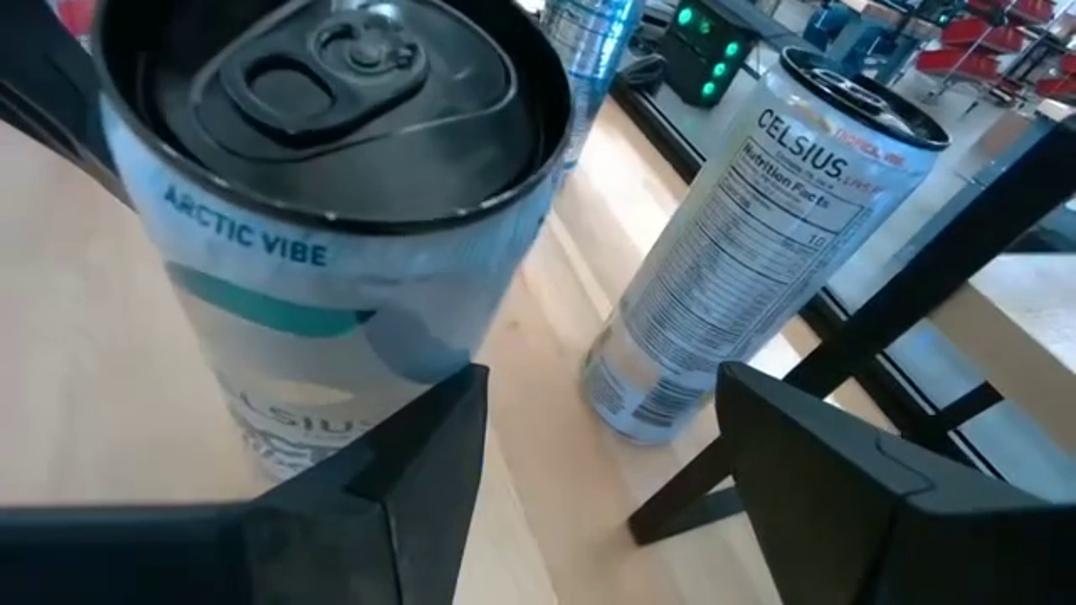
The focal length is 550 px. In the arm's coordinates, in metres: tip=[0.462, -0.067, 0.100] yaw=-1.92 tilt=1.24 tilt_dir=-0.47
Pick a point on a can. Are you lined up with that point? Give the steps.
Can: pixel (338, 187)
Going straight down, the gripper lands at: (461, 598)
Offset right in the picture ~ -0.049 m
Offset up in the picture ~ -0.007 m, after correcting for the viewing angle (in raw pixels, the point is above the landing spot)
Picture right, in the arm's axes = (cos(yaw), sin(yaw)) = (cos(-1.92), sin(-1.92)) = (-0.342, -0.940)
Picture up, in the arm's axes = (-sin(yaw), cos(yaw)) = (0.940, -0.342)
Move = offset right * picture right + offset up * picture up = -0.049 * (-0.342, -0.940) + (-0.007) * (0.940, -0.342) = (0.010, 0.048) m
Goal = tip + move = (0.462, -0.067) + (0.010, 0.048) = (0.472, -0.019) m
Length of the move = sqrt(0.010**2 + 0.048**2) = 0.049 m
Lined up (within 0.02 m)? 0.049 >= 0.02, so no
